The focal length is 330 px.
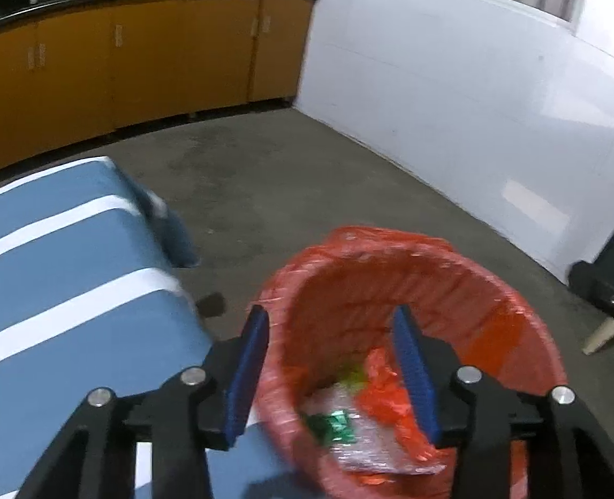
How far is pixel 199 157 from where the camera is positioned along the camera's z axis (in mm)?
1383

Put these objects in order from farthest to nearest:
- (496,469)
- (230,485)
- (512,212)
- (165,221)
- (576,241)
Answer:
(512,212)
(576,241)
(165,221)
(230,485)
(496,469)

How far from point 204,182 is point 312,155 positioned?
56.8cm

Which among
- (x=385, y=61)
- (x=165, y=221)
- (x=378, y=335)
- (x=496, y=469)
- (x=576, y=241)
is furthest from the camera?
(x=385, y=61)

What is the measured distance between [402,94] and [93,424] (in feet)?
5.376

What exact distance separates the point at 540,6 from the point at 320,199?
4.443 ft

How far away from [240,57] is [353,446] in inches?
70.81

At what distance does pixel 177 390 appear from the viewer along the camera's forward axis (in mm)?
72

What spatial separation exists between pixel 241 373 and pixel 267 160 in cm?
143.9

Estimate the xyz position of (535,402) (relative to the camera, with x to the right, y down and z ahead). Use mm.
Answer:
(59, 42, 64)

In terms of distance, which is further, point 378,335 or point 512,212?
point 512,212

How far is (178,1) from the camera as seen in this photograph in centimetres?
112.0

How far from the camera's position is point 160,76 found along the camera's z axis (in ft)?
4.388

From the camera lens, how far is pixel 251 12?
1.383 metres

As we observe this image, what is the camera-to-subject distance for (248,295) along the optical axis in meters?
0.886

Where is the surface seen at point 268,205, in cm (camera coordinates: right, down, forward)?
(-14.3, -16.2, 120.1)

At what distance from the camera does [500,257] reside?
115.9 centimetres

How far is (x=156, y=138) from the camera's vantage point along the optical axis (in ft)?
4.823

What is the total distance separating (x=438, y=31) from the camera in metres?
1.128

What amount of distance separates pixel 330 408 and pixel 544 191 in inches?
47.65

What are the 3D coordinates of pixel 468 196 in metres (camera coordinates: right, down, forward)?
(0.726, -0.235, 1.348)

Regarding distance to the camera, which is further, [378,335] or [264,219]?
[264,219]

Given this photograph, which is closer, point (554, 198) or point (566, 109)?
point (566, 109)
